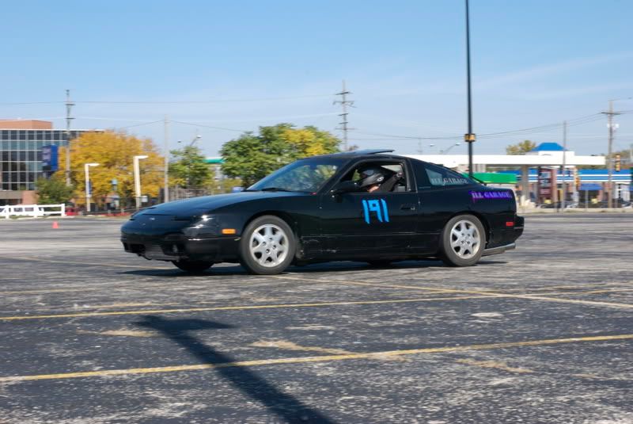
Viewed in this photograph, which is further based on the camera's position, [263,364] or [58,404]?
[263,364]

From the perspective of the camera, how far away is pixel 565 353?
4762 millimetres

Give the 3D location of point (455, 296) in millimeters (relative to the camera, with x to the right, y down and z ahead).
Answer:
(1182, 720, 7172)

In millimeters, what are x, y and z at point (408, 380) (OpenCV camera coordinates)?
(447, 818, 4090)

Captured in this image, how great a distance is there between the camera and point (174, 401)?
371 cm

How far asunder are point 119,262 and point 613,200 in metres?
74.7

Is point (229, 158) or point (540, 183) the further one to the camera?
point (540, 183)

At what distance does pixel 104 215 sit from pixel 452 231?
55625 millimetres

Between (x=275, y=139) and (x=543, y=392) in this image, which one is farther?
(x=275, y=139)

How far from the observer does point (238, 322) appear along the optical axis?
5.86 m

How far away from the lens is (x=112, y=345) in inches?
198

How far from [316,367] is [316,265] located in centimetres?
668

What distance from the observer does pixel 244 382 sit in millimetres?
4070

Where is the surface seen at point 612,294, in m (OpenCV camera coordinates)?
(2.55, 0.71, 7.27)

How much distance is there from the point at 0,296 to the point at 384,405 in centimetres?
496

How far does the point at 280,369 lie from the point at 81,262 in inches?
323

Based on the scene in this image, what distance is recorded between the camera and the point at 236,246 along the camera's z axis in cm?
898

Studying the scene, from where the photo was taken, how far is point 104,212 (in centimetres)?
7119

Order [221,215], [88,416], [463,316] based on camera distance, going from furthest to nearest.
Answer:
1. [221,215]
2. [463,316]
3. [88,416]

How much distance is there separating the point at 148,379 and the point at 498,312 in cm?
304

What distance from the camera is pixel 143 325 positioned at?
18.8 feet

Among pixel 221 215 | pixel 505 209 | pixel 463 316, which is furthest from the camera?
pixel 505 209

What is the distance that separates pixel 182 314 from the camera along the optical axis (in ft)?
20.6
